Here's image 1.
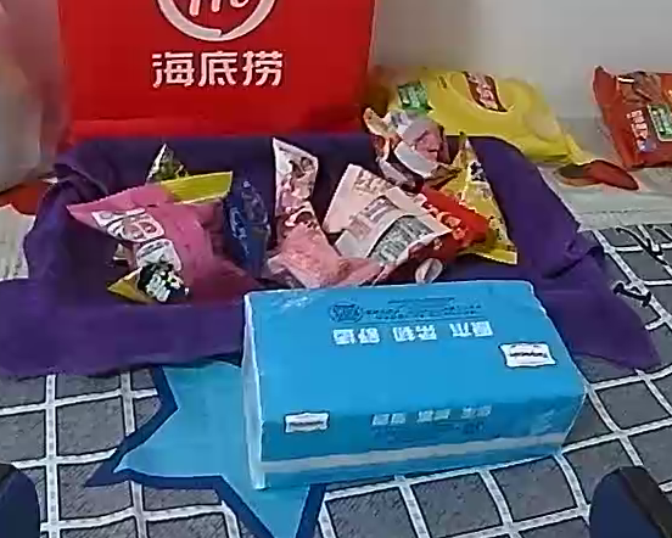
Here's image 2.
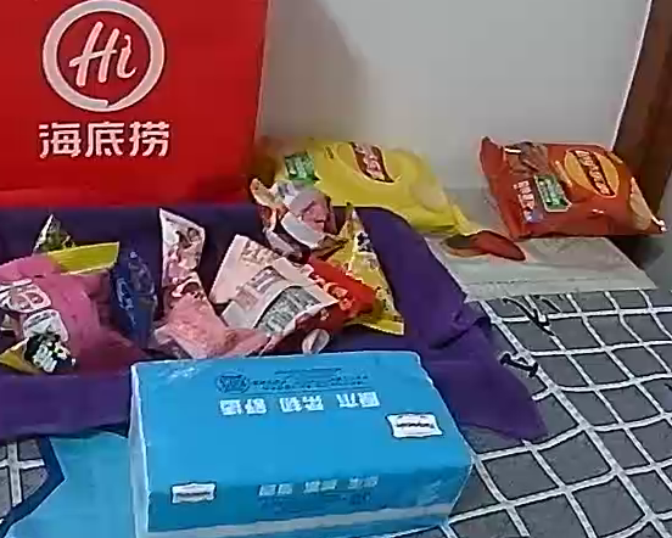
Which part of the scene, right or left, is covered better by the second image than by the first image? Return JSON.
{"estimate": "right"}
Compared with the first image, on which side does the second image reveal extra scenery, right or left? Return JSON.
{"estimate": "right"}
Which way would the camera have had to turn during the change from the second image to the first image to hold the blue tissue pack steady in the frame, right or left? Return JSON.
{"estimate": "right"}
